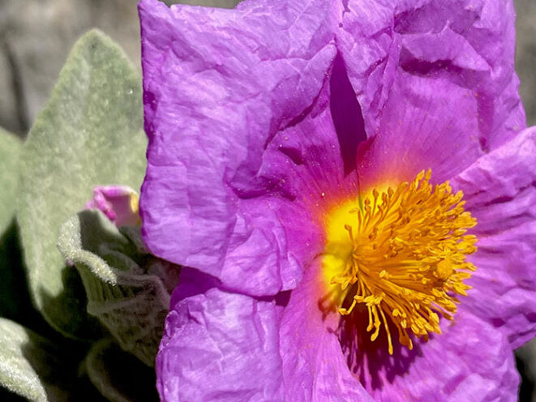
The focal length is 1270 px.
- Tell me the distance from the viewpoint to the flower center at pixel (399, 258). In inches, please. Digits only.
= 4.1
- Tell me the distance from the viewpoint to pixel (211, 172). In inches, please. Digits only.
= 3.5
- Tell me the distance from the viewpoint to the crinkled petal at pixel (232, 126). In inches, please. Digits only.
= 3.5
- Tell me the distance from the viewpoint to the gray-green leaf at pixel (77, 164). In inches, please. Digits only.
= 4.1
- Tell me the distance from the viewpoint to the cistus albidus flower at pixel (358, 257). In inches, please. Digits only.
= 4.2
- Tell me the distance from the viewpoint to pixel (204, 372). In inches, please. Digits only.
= 3.4
